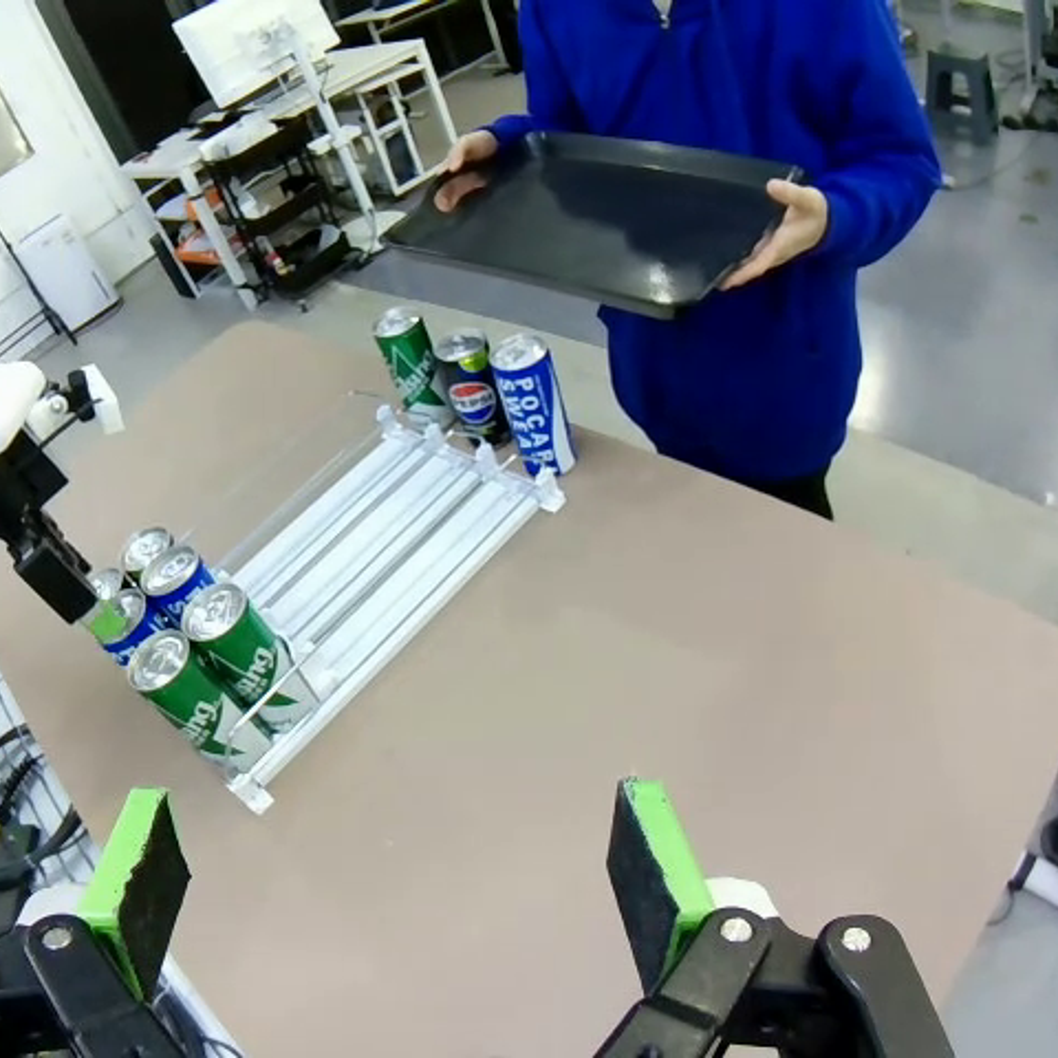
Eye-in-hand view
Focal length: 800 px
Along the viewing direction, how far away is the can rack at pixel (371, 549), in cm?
74.3 centimeters.
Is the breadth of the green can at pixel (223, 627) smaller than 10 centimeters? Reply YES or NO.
YES.
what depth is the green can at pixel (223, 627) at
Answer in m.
0.540 meters.
